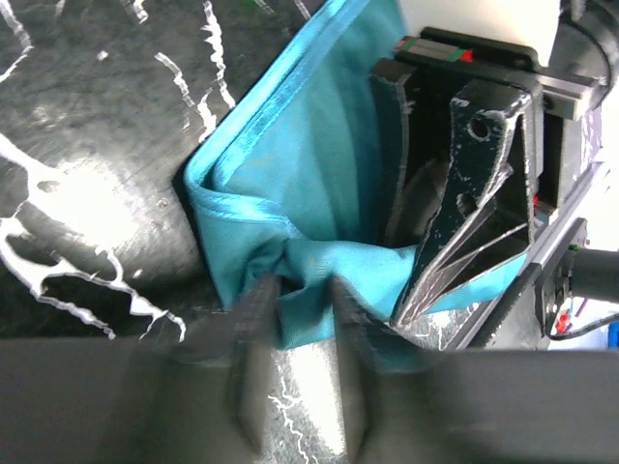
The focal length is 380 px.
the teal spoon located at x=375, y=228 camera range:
not in frame
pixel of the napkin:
x=300, y=184
